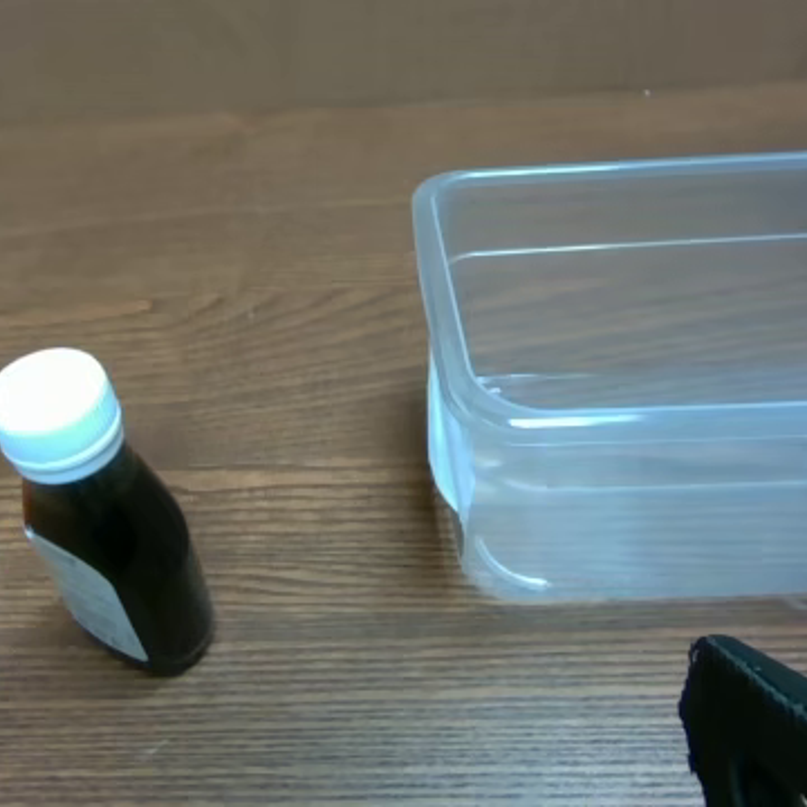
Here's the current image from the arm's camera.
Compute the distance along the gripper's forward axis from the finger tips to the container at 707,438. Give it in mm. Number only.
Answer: 91
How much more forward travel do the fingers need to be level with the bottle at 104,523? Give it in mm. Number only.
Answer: 86
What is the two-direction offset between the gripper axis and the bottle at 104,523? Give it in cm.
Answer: 5.9 to the left; 3.9 down
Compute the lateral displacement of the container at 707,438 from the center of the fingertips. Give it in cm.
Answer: 9.5 to the right
